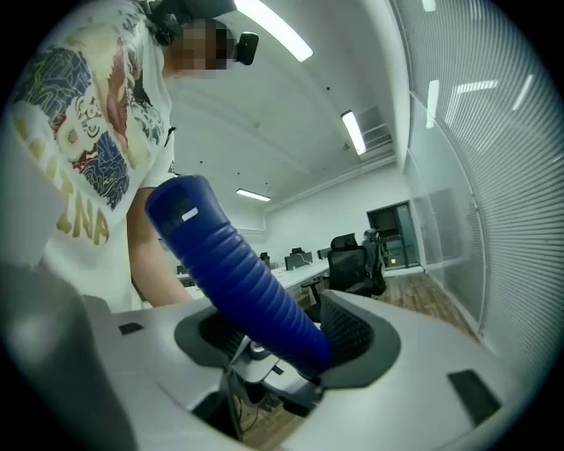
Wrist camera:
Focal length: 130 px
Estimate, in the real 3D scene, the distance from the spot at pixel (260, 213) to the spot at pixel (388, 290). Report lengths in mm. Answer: roughly 5169mm
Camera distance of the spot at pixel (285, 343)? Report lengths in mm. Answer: roughly 70mm
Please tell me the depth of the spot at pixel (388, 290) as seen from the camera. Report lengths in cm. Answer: roughly 224.9cm
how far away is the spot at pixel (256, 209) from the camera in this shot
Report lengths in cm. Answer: roughly 561.3cm
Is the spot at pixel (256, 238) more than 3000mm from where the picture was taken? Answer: yes
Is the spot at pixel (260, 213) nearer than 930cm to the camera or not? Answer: yes
